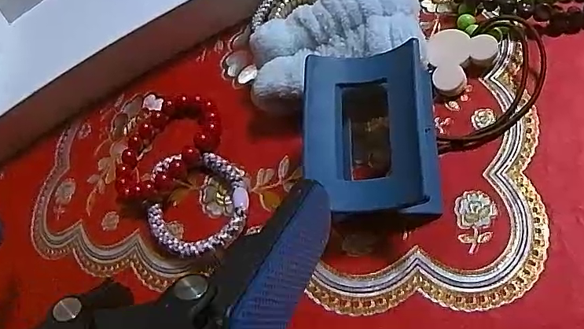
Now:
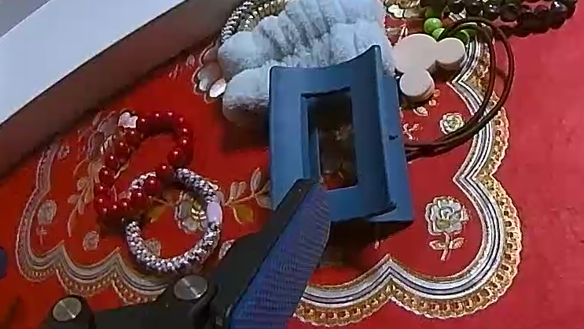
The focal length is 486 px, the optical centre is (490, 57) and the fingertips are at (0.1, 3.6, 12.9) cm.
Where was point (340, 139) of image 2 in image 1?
[369, 130]
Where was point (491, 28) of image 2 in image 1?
[524, 27]
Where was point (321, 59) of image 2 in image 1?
[355, 50]
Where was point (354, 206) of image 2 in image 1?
[383, 197]
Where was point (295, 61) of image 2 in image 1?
[329, 51]
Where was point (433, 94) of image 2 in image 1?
[465, 89]
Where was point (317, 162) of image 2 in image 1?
[349, 152]
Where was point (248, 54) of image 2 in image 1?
[281, 42]
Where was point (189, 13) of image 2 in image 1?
out of view
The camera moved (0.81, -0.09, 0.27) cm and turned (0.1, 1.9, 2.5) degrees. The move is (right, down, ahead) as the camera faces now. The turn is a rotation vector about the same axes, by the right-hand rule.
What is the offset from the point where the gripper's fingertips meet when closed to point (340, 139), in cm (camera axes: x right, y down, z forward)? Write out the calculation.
Same point in image 1: (369, 130)
Lens distortion: too large to triangulate
Depth: about 20.1 cm
Right of the camera: about -6.5 cm
Down from the camera: about 3.5 cm
Offset = (right, down, depth) - fingertips = (-6.5, 3.5, 20.1) - (0.1, 3.6, 12.9) = (-6.6, -0.1, 7.2) cm
Would closing now pinch that exact spot? no
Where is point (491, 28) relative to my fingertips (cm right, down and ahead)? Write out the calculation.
Same point in image 1: (524, 27)
Lens distortion: small
With the camera's turn undone = (524, 27) rotated by (-0.1, -1.9, -2.5) degrees = (507, 27)
Parallax in x = 507 - 491 = 16 px
Pixels from centre = 507 - 490 = 17 px
Depth = (focal length * move right - pixels from centre * move ahead) / parallax = (486 * 0.81 - 17 * 0.27) / 16 = (393.66 - 4.59) / 16 = 389.07 / 16 = 24.3 cm
Right of the camera = (x - centre x) * depth / focal length = (491 - 490) * 24.3 / 486 = 0.1 cm
Down from the camera = (y - centre y) * depth / focal length = (28 - 57) * 24.3 / 486 = -1.5 cm
Offset = (right, down, depth) - fingertips = (0.1, -1.5, 24.3) - (0.1, 3.6, 12.9) = (0.0, -5.1, 11.4) cm
Would closing now pinch that exact spot? no
